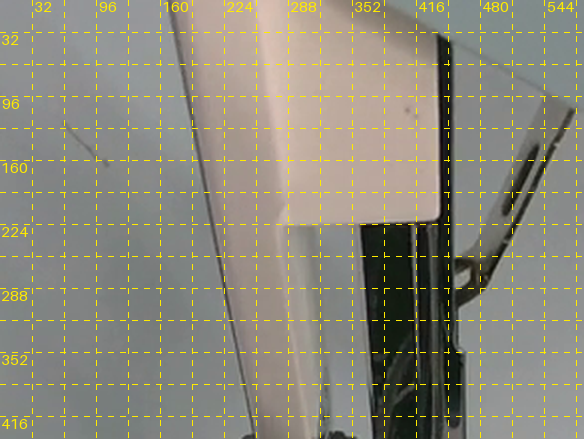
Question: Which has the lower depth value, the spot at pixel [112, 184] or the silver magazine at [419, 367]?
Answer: The silver magazine at [419, 367].

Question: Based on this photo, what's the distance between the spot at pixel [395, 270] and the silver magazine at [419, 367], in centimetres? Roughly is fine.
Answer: 2 cm.

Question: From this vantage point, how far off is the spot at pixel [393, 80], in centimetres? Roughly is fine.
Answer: 8 cm.

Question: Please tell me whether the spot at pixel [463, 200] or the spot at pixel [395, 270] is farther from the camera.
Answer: The spot at pixel [463, 200].

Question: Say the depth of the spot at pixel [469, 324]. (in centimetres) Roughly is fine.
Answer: 27 cm.

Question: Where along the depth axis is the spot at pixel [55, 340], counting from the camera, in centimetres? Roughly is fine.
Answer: 29 cm.

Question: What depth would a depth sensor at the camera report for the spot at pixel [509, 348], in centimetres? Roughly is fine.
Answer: 27 cm.

